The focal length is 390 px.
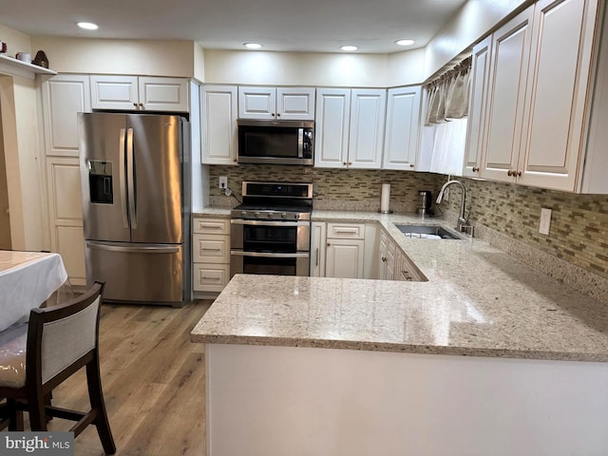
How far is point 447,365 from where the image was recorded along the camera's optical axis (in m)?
1.17

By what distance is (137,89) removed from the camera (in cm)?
357

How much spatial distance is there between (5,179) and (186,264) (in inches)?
71.1

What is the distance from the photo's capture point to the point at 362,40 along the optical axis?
10.7 ft

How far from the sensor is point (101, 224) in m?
3.52

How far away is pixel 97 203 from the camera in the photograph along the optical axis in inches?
137

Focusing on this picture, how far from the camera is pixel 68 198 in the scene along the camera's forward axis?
12.2 feet

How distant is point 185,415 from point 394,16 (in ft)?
9.31

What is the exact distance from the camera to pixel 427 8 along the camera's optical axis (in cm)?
253

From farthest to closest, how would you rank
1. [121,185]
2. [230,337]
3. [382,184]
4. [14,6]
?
[382,184], [121,185], [14,6], [230,337]

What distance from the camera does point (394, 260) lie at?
278 centimetres

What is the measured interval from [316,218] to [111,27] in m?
2.31

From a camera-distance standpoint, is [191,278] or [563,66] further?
[191,278]

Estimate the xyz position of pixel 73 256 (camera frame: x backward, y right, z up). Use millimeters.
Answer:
(-3807, -2235, -272)

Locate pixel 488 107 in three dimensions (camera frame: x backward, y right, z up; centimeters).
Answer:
(-199, 94, 61)

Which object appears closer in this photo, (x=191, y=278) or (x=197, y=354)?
(x=197, y=354)

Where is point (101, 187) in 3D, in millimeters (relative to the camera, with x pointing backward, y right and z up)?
(-3457, -1787, 356)

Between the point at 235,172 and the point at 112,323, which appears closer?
the point at 112,323

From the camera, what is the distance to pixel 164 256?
140 inches

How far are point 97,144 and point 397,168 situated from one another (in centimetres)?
272

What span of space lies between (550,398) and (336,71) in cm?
328

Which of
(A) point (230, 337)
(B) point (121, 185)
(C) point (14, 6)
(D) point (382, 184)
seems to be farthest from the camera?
(D) point (382, 184)

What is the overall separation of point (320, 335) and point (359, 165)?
288 centimetres
